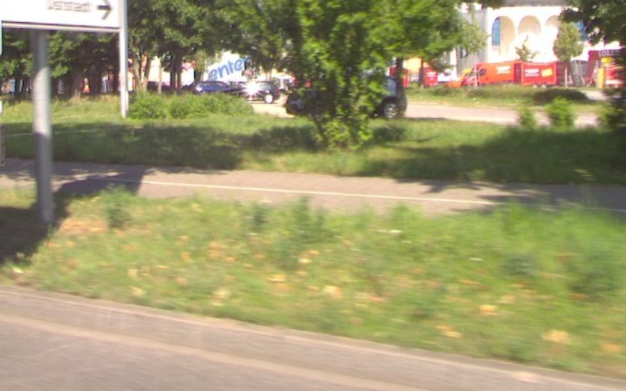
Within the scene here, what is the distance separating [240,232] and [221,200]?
2.79m

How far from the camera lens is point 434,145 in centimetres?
1631

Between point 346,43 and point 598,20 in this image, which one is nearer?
point 346,43

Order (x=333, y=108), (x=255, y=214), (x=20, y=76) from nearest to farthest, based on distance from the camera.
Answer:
(x=20, y=76)
(x=255, y=214)
(x=333, y=108)

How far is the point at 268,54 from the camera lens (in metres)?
14.4

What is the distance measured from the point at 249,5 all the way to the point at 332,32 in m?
1.69

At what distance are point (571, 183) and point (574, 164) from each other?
229 centimetres

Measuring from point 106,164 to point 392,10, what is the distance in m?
6.09

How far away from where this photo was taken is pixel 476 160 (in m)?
13.9

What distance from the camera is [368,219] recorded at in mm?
8114

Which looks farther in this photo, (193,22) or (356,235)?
(193,22)

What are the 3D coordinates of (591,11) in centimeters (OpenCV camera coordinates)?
(1101, -719, 3274)

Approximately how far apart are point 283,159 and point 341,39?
7.93 feet

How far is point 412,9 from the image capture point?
1414cm

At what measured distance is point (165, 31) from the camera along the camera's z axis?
39.5 meters

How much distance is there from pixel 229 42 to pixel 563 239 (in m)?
8.37

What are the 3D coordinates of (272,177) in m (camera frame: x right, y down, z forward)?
(-0.68, -0.28, 12.61)

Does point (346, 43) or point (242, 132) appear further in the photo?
point (242, 132)

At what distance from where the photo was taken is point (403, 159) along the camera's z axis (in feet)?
48.0

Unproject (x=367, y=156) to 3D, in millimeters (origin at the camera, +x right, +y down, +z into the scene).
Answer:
(986, -736, 15128)

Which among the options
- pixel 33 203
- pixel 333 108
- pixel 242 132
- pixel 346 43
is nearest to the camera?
pixel 33 203

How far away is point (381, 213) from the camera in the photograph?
31.5ft

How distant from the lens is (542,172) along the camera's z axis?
1255cm
